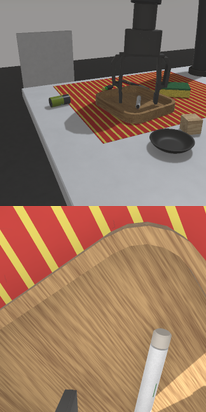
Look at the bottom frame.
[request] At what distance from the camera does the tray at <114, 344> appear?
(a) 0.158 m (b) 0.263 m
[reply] (a) 0.158 m
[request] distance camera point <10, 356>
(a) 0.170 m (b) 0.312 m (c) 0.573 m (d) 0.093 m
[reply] (a) 0.170 m
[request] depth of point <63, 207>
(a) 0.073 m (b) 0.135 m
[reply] (b) 0.135 m
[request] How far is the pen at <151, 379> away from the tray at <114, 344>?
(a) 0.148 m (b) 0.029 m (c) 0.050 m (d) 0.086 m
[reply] (b) 0.029 m
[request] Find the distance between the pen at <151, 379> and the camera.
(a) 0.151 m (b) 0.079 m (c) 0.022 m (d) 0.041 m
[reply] (a) 0.151 m
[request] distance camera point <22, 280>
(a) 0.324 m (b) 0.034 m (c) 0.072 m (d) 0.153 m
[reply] (d) 0.153 m
